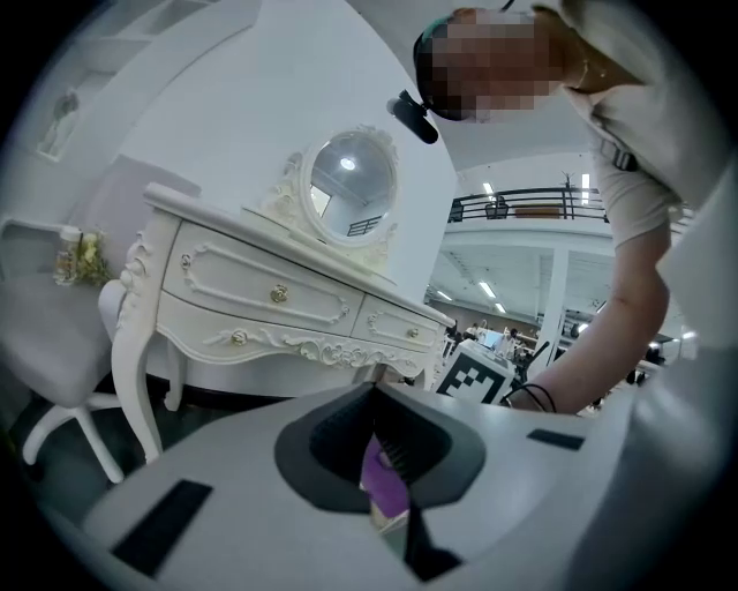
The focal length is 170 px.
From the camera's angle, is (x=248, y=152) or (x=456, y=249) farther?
(x=456, y=249)

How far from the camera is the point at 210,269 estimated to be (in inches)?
8.38

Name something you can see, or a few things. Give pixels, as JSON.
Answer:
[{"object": "oval mirror", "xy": [353, 186]}]

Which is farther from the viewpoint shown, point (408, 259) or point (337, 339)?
point (408, 259)

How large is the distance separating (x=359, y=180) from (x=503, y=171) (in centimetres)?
489.7

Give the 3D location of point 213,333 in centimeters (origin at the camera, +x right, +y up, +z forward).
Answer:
(-25.8, -6.1, 23.0)

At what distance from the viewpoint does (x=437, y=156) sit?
108.6 centimetres

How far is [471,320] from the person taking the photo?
6.019 metres

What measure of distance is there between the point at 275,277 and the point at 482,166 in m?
5.450

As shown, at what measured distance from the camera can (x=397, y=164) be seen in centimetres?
84.5

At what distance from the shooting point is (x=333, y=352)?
39.9cm

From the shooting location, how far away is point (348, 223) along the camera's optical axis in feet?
2.680

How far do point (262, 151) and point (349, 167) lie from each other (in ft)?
1.376

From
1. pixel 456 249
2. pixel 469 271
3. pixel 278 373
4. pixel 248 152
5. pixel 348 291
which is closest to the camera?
pixel 348 291

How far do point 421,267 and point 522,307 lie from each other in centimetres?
656.9

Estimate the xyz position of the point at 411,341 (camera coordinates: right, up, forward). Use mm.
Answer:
(136, -145, 543)

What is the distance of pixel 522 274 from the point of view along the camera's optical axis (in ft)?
10.515

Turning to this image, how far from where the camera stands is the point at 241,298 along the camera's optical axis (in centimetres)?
25.1
